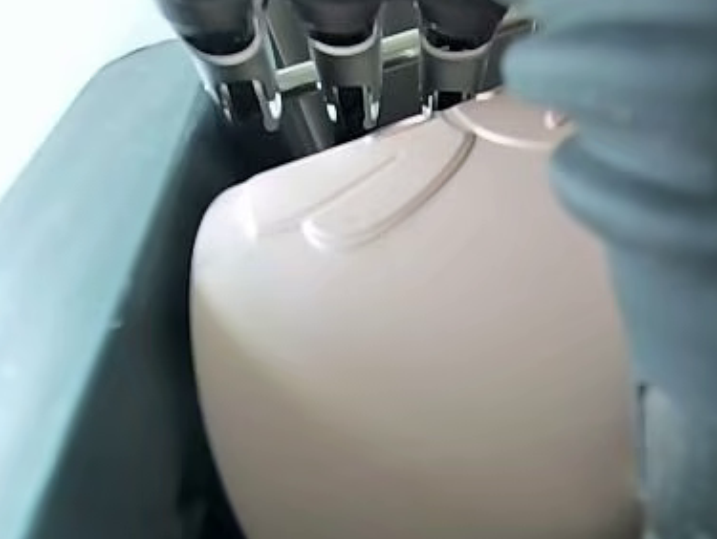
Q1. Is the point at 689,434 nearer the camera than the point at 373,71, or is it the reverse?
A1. the point at 689,434

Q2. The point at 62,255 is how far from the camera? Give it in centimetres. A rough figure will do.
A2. about 10 cm

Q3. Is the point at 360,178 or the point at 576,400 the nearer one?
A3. the point at 576,400

